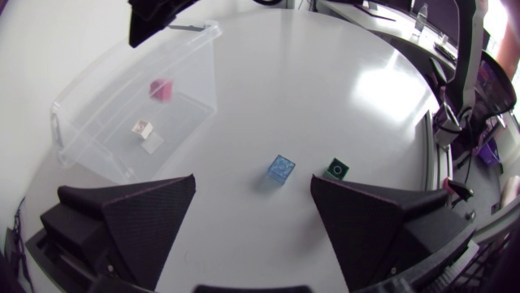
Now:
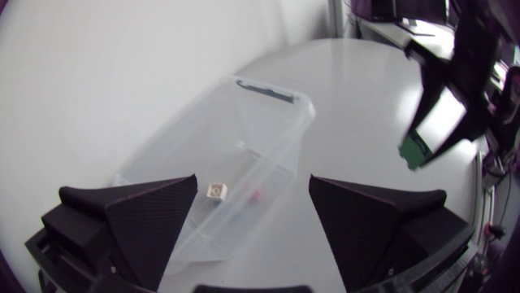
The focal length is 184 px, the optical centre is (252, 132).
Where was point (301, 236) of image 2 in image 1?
[215, 168]
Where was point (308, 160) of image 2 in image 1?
[230, 99]
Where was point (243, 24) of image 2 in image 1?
out of view
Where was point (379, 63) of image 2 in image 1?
[323, 30]
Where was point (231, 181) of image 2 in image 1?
[156, 120]
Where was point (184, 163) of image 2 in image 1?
[113, 96]
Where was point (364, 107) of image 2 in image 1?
[297, 59]
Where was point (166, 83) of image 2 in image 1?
[113, 38]
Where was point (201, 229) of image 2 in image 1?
[96, 115]
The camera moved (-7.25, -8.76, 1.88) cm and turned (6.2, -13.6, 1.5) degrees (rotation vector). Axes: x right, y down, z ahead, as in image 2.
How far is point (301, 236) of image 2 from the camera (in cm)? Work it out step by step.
Match in image 1: (215, 168)
Lens distortion: too large to triangulate
Depth by eye ≈ 27.4 cm
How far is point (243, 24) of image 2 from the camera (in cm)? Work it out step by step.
Match in image 1: out of view, so can't triangulate
Depth by eye ≈ 63.9 cm
